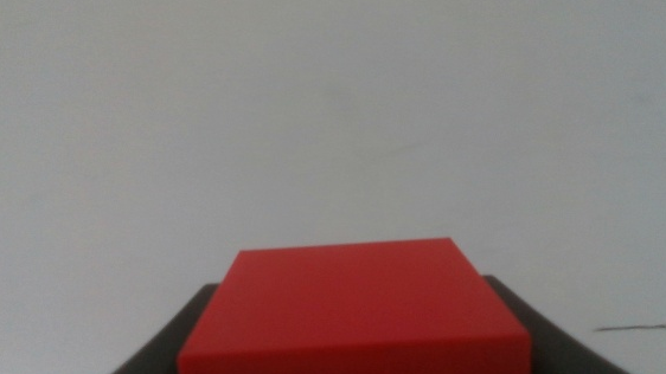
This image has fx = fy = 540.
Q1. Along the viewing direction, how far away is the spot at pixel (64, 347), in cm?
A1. 25.3 cm

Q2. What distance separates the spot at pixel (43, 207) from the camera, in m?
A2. 0.239 m

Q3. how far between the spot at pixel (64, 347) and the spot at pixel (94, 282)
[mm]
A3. 36 mm

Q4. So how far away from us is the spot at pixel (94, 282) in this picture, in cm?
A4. 24.7 cm

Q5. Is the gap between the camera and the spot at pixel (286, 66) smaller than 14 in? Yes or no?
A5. Yes

